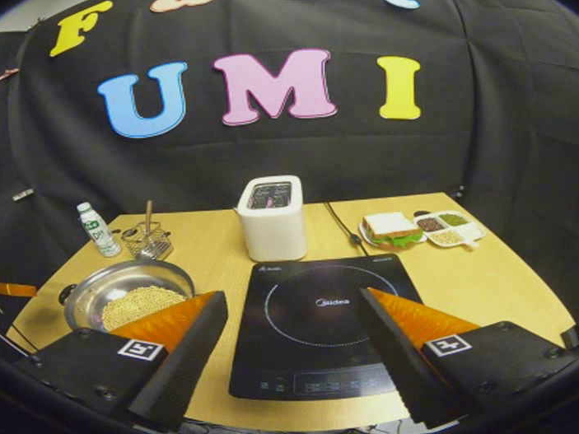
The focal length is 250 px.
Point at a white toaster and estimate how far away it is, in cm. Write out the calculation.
Position in the image: (268, 209)
Opposite edges: (241, 221), (303, 216)
Size in pixels = √((303 - 241)² + (221 - 216)²) = 62 px
Real size ≈ 11.5 cm
Distance = focal length · real size / size in pixels = 250 · 11.5 / 62 = 46.4 cm
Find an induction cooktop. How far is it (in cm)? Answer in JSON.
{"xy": [305, 356], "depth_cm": 25.6}
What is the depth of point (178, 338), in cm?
8.5
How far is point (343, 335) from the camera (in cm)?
28.2
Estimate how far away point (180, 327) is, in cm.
9.6
